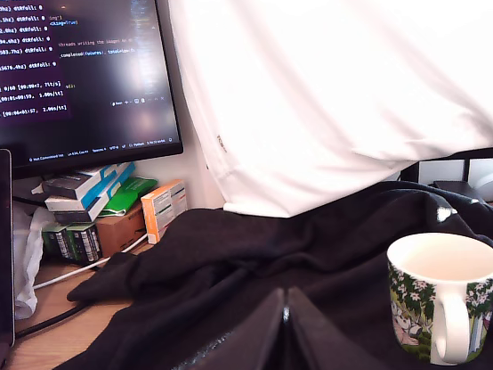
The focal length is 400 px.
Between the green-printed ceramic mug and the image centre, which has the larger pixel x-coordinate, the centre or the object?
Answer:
the object
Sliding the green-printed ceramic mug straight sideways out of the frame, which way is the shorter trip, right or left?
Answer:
right
